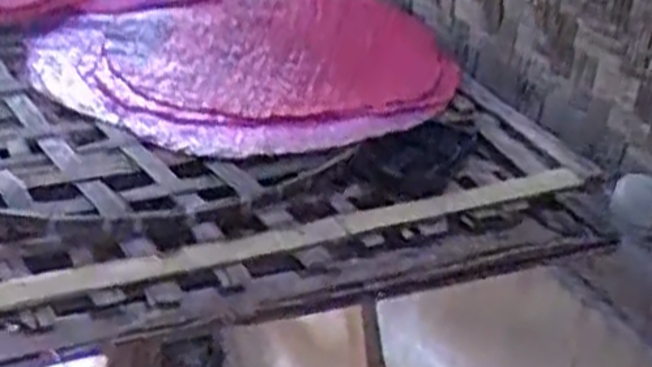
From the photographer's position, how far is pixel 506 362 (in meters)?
1.170

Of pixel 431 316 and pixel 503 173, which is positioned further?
pixel 431 316

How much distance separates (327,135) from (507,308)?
0.507 metres

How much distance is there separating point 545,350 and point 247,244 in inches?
22.34

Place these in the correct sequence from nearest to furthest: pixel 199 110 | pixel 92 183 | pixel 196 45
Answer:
1. pixel 92 183
2. pixel 199 110
3. pixel 196 45

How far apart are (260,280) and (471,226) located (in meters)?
0.189

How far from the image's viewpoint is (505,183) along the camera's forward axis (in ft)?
2.565

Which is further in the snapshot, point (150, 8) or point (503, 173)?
point (150, 8)

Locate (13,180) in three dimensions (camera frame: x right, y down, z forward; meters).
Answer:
(-0.214, -0.002, 0.651)

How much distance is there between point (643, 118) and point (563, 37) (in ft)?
0.418

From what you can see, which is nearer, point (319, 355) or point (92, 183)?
point (92, 183)

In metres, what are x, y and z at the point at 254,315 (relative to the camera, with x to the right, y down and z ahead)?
(-0.047, 0.087, 0.623)

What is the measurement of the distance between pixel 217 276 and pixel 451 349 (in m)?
0.686

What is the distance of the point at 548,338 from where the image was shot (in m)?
1.105

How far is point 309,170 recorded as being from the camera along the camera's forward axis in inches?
27.82

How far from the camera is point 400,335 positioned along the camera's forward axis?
4.303ft

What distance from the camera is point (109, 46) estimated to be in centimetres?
87.5

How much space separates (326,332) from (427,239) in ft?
2.968

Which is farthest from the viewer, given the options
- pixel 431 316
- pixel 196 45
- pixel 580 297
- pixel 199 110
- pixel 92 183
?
pixel 431 316

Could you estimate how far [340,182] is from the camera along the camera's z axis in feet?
2.436

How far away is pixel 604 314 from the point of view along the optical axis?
1.005m

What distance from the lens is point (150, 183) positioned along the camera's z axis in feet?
2.171

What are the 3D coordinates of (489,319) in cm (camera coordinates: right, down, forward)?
(20.9, 17.4, 119.7)
